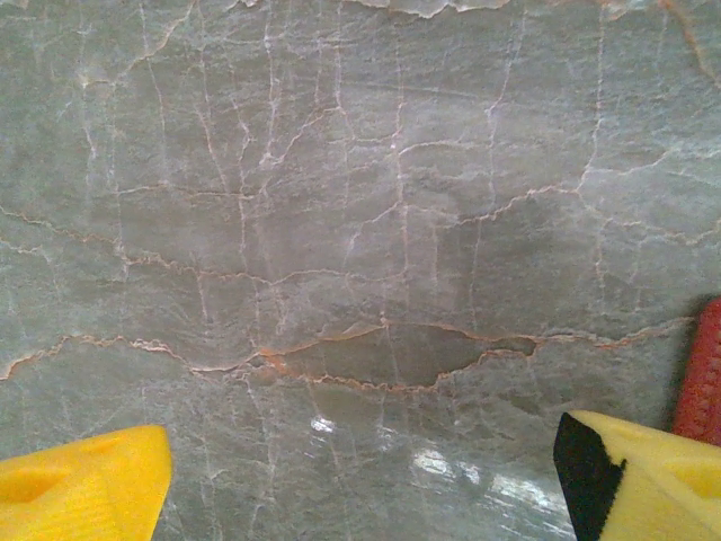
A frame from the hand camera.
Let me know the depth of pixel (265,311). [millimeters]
126 mm
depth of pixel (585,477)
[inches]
3.2 in
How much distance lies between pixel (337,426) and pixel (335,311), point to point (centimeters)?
3.2 cm
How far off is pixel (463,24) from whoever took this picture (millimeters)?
105 mm
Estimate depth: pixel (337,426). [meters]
0.122 m
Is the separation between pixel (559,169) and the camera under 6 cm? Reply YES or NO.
NO
